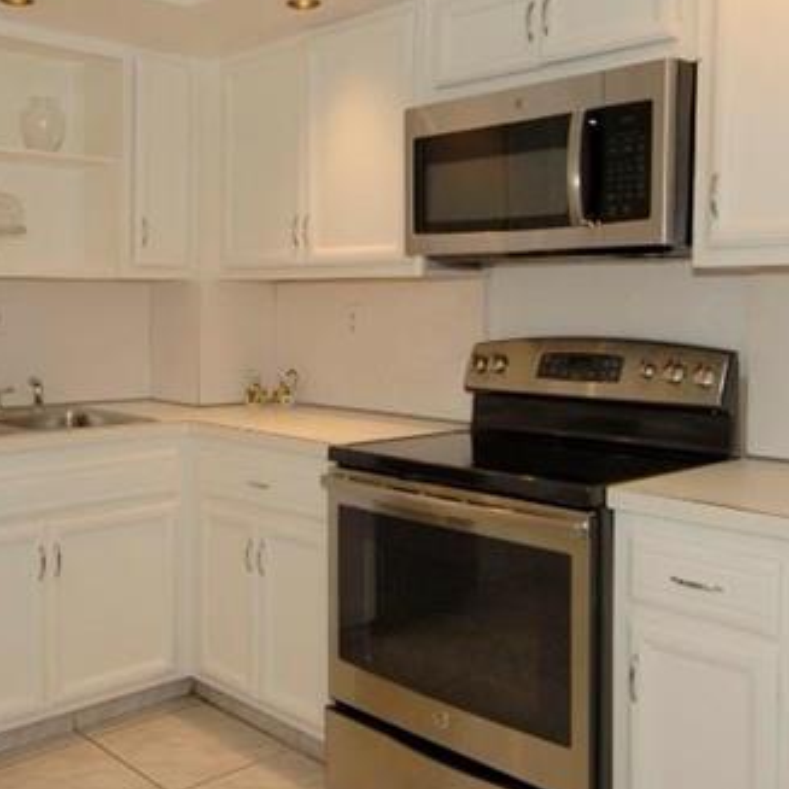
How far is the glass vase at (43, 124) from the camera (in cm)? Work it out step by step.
Edge pixels: (43, 95), (43, 152)
Real size: about 18.6 cm
Size in the image = 152 - 95 = 57 px
Focal length: about 970 px
Distance = focal length * real size / size in the image = 970 * 18.6 / 57 = 316.5 cm
